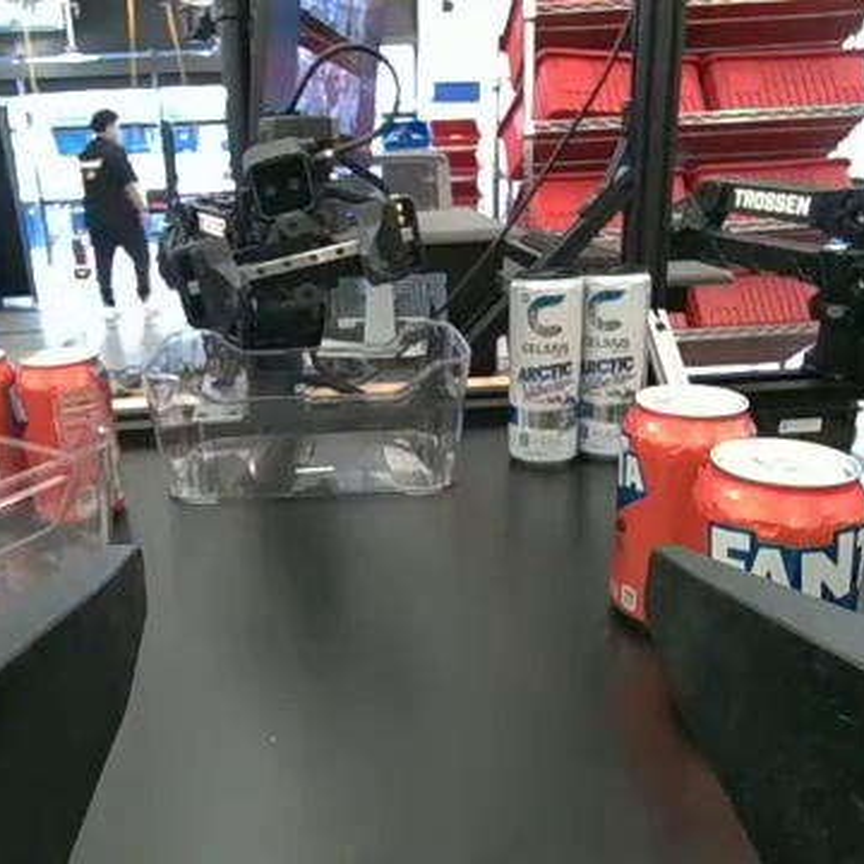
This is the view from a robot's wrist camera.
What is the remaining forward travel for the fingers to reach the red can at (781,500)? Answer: approx. 17.2 cm
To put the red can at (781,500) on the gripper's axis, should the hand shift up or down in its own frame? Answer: down
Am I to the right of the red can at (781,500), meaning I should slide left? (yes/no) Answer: no
